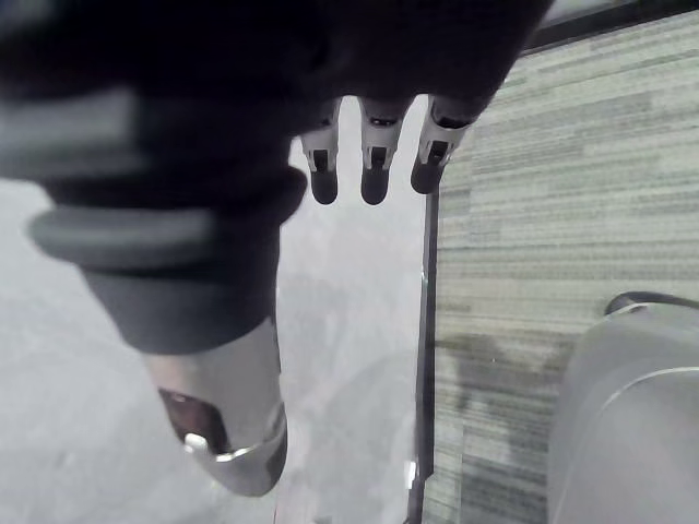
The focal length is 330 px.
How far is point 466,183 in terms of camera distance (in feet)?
2.207

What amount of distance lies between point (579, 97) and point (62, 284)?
772mm

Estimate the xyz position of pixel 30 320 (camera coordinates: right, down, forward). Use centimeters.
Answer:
(-16.2, 2.5, 16.8)

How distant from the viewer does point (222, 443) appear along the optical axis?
3.10 inches

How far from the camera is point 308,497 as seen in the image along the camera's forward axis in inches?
13.89

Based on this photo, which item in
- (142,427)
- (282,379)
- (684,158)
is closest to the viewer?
(142,427)

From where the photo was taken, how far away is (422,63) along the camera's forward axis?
6.4cm

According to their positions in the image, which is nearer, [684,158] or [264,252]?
[264,252]

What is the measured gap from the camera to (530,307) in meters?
0.571

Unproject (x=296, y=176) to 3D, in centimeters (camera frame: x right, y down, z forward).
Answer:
(-0.9, -1.9, 6.5)

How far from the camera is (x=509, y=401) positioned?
563mm

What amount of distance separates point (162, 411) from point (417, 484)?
53.6cm

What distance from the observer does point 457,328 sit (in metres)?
0.635

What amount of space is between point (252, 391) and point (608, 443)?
11.2cm

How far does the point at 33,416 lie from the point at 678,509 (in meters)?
0.288

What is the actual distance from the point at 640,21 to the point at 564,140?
0.227m

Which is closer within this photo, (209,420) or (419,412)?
(209,420)

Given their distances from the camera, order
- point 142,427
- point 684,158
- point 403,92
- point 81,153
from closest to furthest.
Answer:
point 81,153, point 403,92, point 142,427, point 684,158

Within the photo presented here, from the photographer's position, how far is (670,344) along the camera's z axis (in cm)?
12.9

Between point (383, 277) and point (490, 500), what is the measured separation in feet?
1.395

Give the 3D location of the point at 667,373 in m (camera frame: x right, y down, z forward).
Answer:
(0.113, 0.035, 0.111)

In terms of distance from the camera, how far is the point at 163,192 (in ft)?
0.157

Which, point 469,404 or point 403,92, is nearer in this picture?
point 403,92
